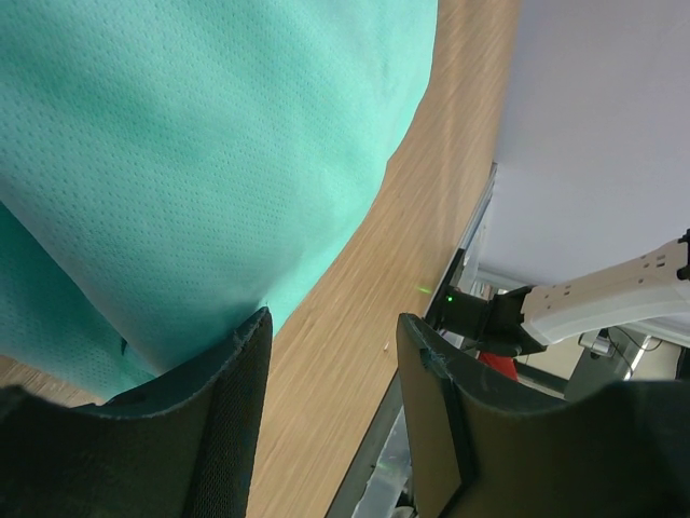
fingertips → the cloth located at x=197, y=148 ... 3.0 inches
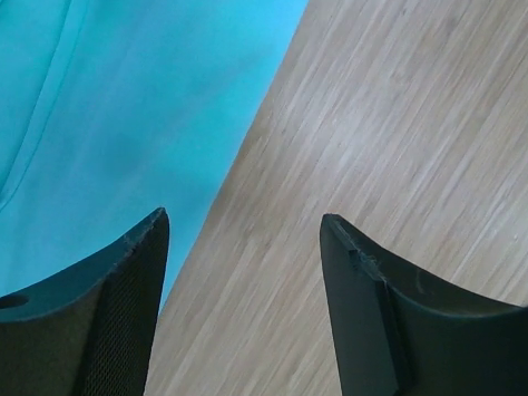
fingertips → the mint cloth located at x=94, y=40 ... 4.2 inches
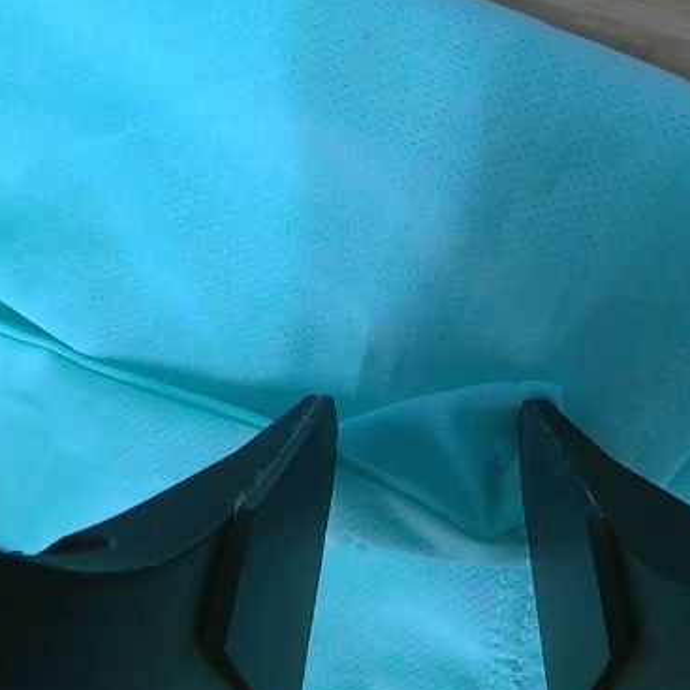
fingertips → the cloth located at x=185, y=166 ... 2.8 inches
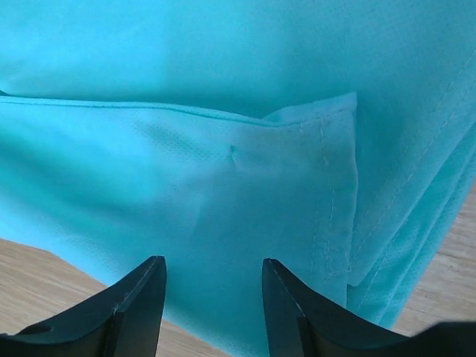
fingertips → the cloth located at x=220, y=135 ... 2.2 inches
